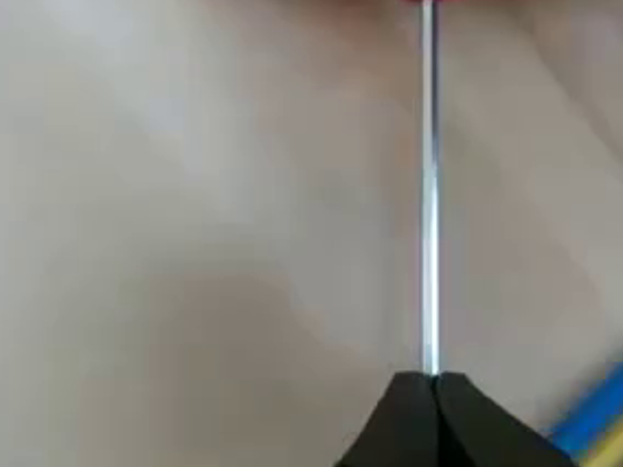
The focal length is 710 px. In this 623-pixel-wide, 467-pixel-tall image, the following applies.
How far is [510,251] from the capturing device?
0.117 meters

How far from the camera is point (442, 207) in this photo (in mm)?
116

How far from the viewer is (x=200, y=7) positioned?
0.378 feet

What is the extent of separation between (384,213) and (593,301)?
3.9 cm

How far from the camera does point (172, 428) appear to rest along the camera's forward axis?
10.8cm

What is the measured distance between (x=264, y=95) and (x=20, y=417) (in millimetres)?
61

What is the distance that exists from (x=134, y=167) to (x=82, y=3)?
2.6 centimetres

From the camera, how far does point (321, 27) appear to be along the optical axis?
11.7 cm

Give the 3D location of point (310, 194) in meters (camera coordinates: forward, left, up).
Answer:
(0.114, 0.000, 0.006)

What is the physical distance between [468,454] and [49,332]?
0.214 ft

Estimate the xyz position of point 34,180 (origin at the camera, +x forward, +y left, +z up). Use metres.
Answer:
(0.109, 0.041, 0.008)

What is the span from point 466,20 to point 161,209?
59 mm

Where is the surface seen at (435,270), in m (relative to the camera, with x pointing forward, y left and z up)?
(0.112, -0.020, -0.006)

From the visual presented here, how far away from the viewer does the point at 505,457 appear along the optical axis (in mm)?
73

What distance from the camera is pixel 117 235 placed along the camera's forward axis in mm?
110

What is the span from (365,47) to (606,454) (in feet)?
0.253

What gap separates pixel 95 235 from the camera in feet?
0.359

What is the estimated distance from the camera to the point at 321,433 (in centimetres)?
11.0
